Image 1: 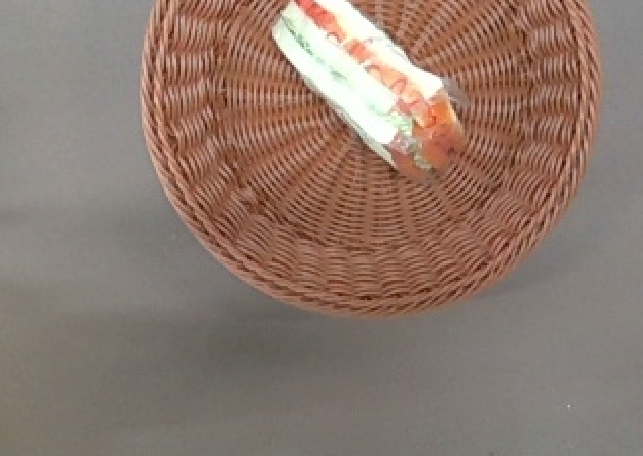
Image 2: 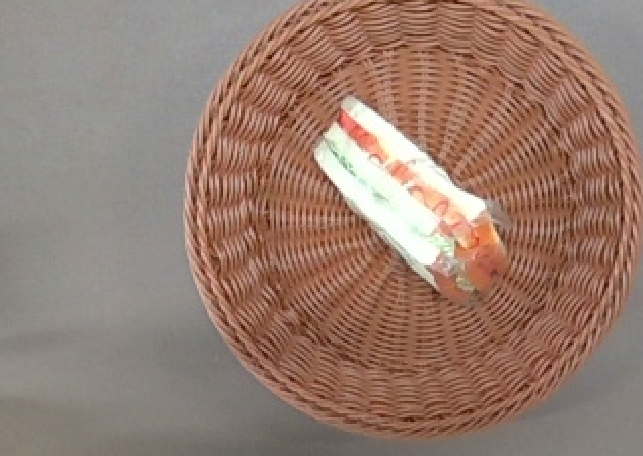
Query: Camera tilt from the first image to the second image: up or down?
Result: up
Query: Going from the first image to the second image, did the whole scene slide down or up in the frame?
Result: down
